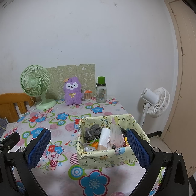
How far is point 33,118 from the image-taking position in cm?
47.0

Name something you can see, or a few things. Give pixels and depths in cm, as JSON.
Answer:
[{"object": "patterned box", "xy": [104, 158], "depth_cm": 19.1}, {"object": "white fan", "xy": [155, 102], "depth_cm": 70.2}, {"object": "grey pouf", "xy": [94, 131], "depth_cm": 27.8}]

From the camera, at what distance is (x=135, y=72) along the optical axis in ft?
2.612

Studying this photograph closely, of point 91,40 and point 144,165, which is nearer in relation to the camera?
point 144,165

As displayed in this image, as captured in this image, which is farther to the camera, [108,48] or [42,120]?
[108,48]

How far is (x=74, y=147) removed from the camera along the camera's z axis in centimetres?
30.3

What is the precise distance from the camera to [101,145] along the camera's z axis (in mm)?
246

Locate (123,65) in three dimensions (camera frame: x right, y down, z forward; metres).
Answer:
(0.221, -0.289, 0.757)

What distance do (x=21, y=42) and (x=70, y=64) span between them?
1.811 ft

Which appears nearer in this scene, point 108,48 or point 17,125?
point 17,125

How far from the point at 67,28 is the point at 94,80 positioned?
51.1 centimetres

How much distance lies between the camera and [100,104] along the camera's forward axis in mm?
656

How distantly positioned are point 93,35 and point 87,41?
77 mm

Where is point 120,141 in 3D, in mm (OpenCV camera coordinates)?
(70, 130, 252)

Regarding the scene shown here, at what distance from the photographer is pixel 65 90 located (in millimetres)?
662

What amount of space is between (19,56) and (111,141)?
0.960 metres

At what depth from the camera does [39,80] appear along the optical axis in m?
0.485

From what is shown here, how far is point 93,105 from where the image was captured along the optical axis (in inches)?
25.39
